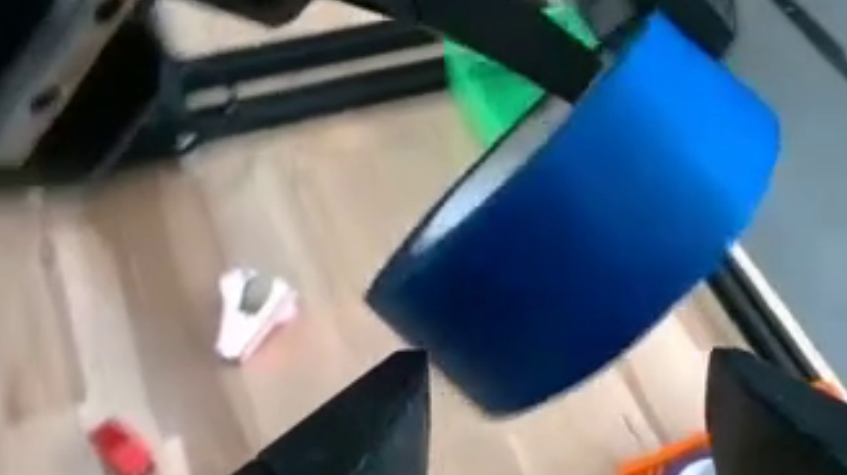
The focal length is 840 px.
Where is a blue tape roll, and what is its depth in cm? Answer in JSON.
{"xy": [597, 212], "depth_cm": 9.6}
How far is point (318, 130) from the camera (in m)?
0.642
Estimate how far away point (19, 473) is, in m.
0.459
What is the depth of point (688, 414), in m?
0.537
